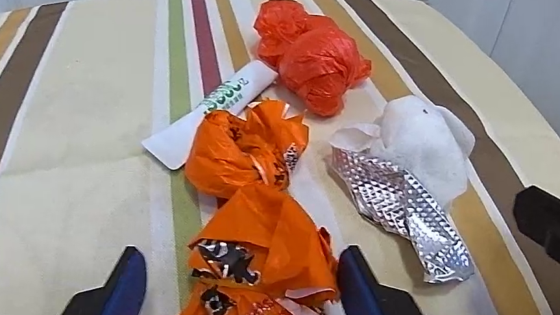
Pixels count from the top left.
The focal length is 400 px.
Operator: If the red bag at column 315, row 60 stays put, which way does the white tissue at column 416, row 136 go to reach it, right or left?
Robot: Left
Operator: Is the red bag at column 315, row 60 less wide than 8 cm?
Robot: Yes
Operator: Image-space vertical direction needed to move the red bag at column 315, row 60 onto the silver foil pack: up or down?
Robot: Down
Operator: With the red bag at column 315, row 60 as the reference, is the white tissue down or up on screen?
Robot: Down
